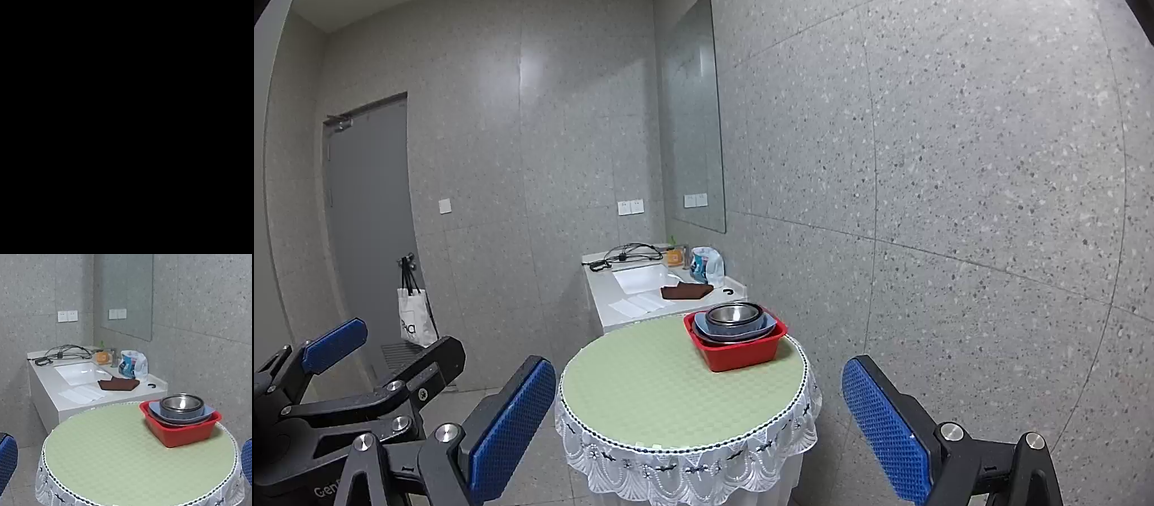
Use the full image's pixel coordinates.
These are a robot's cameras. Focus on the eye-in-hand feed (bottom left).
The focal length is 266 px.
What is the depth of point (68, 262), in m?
2.120
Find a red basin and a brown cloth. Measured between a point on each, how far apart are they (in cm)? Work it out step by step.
Red basin: at (184, 432), depth ≈ 73.0 cm
Brown cloth: at (119, 385), depth ≈ 146.4 cm
Difference across the image ≈ 21.5 cm
Depth difference = 146.4 − 73.0 = 73.4 cm
Total distance = √(difference across the image² + depth difference²) = √(21.5² + 73.4²) = 76.5 cm
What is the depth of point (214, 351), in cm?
109.5
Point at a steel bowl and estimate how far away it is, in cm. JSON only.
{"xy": [182, 403], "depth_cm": 83.2}
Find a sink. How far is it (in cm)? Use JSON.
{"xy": [80, 373], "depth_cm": 175.6}
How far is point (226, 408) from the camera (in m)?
1.060
